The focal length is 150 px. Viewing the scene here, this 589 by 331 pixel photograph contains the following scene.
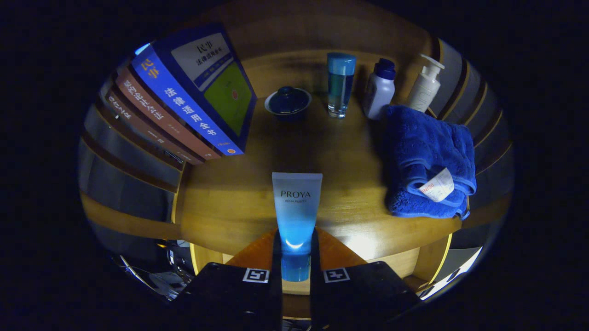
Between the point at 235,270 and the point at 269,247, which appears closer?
the point at 235,270

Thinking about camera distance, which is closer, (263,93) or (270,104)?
(270,104)

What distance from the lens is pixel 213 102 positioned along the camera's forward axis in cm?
15.4

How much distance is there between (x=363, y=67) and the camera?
7.70 inches

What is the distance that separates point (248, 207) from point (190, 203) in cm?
12.3

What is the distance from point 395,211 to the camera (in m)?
0.156

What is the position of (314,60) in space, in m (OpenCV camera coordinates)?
(0.028, -0.223, 0.194)

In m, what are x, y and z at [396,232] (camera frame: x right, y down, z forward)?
(0.137, 0.098, 0.161)

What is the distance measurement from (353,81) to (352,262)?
0.330 meters

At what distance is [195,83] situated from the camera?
11.1 cm

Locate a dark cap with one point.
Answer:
(384, 69)

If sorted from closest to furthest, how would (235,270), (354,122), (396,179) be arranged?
(235,270), (396,179), (354,122)

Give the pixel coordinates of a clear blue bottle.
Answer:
[341, 85]

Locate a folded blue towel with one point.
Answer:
(428, 161)

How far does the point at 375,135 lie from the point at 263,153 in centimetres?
18.8

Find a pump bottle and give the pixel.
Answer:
(425, 85)

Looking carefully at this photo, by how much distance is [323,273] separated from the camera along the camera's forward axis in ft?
0.208

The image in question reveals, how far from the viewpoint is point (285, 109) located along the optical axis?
0.212 metres

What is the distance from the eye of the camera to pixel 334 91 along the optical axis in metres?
0.180

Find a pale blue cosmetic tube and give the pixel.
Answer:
(297,216)

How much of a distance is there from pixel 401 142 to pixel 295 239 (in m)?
0.157

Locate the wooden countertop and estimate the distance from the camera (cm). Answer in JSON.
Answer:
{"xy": [349, 151], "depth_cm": 21.6}

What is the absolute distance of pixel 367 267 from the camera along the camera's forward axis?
2.42 inches
